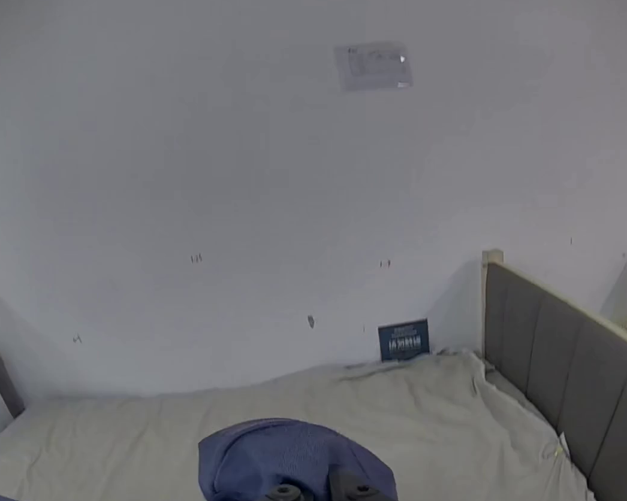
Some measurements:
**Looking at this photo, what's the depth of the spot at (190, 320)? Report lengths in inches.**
44.7

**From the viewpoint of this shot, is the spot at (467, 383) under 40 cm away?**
no

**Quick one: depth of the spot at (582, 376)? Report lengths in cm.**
47.9

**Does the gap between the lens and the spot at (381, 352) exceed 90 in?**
no

